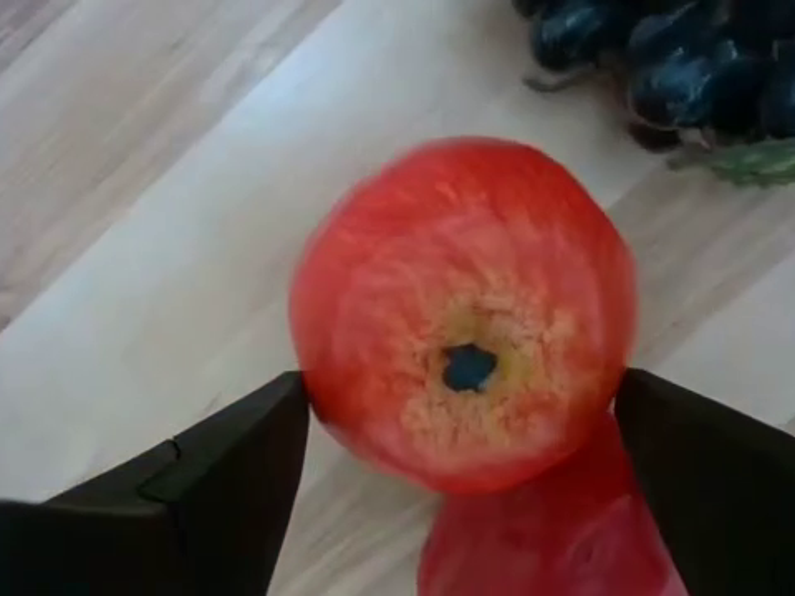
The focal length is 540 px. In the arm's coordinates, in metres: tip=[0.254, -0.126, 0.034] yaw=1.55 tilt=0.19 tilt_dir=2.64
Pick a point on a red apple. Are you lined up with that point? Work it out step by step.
Red apple: at (461, 315)
Where the gripper would land: (462, 397)
Error right in the image ≈ -0.003 m
Error up in the image ≈ 0.020 m
Image right, in the arm's axes = (cos(yaw), sin(yaw)) = (cos(1.55), sin(1.55)) = (0.021, 1.000)
Image up, in the arm's axes = (-sin(yaw), cos(yaw)) = (-1.000, 0.021)
Move = error right × image right + error up × image up = -0.003 × (0.021, 1.000) + 0.020 × (-1.000, 0.021) = (-0.020, -0.003) m
Goal = tip + move = (0.254, -0.126) + (-0.020, -0.003) = (0.234, -0.129) m
Length of the move = √((-0.020)² + (-0.003)²) = 0.02022 m
Lined up (within 0.02 m)? 0.02022 ≥ 0.02, so no
